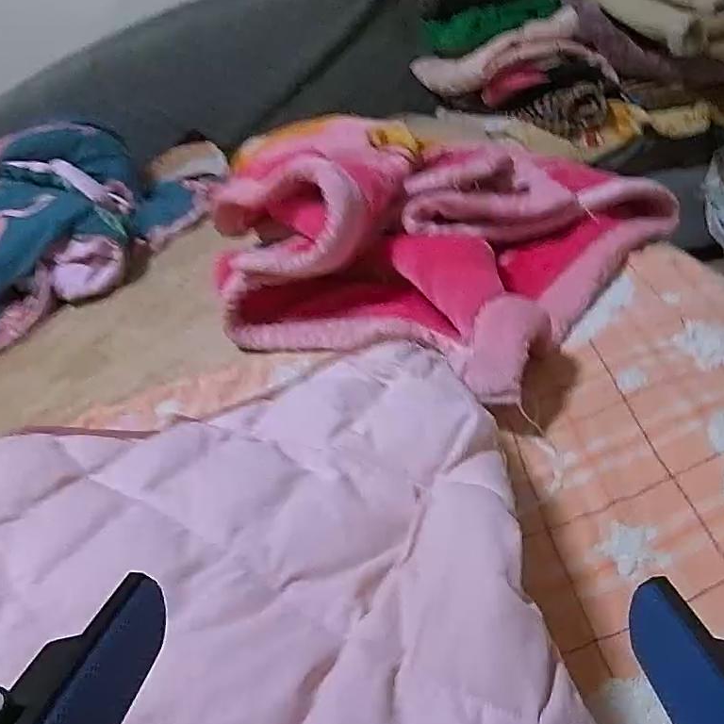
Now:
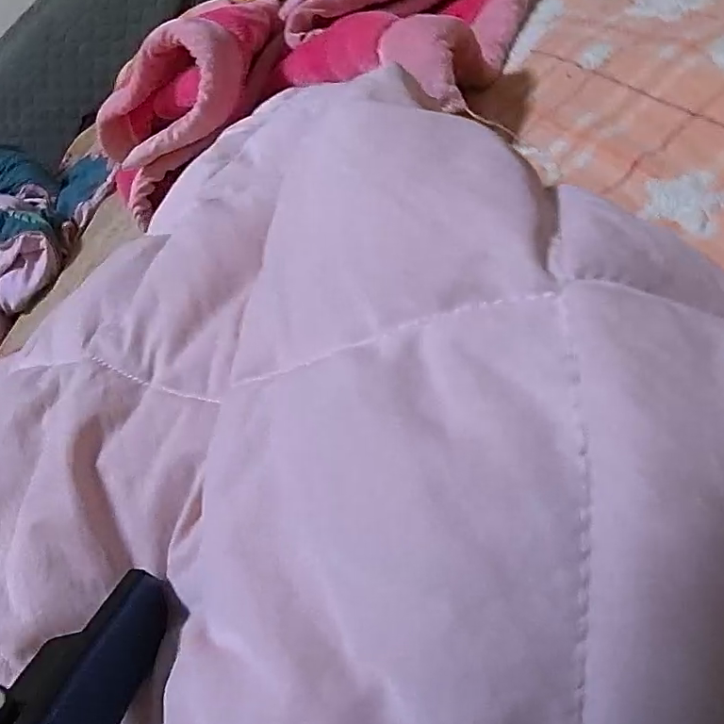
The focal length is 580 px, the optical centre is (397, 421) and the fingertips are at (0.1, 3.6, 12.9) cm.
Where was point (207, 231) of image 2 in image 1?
[344, 511]
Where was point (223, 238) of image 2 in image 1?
[354, 523]
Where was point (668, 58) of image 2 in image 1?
[679, 414]
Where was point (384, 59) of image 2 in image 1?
[479, 335]
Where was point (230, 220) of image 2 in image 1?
[359, 507]
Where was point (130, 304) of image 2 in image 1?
[272, 528]
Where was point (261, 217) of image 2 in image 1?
[385, 517]
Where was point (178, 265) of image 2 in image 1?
[320, 528]
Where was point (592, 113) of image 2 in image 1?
[605, 439]
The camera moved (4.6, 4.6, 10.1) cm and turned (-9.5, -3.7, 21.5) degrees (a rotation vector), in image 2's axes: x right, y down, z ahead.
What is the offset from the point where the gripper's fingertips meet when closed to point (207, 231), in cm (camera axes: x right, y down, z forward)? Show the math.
Same point in image 1: (344, 511)
Lens distortion: noticeable, but triangulation still works here
Without the rotation = (344, 511) rotated by (9.5, 3.7, -21.5) degrees = (400, 422)
Shift in x = 400 - 207 = 193 px
Pixels from centre = 400 - 397 = 3 px
Depth = (focal length × move right - pixels from centre × move ahead) / shift = (580 × 4.6 - 3 × 10.1) / 193 = (2668 - 30.3) / 193 = 2637.7 / 193 = 13.7 cm
Right of the camera ≈ -4.9 cm
Down from the camera ≈ -4.9 cm
From the fingertips = (right, down, depth) - fingertips = (-4.9, -4.9, 13.7) - (0.1, 3.6, 12.9) = (-5.0, -8.5, 0.8) cm
Between the fingers? no
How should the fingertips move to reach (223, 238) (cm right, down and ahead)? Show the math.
Same point in image 1: (354, 523)
Lens distortion: too large to triangulate
Depth ≈ 13.6 cm
Right of the camera ≈ -4.4 cm
Down from the camera ≈ -4.6 cm
From the fingertips = (right, down, depth) - fingertips = (-4.4, -4.6, 13.6) - (0.1, 3.6, 12.9) = (-4.5, -8.2, 0.7) cm
Between the fingers? no
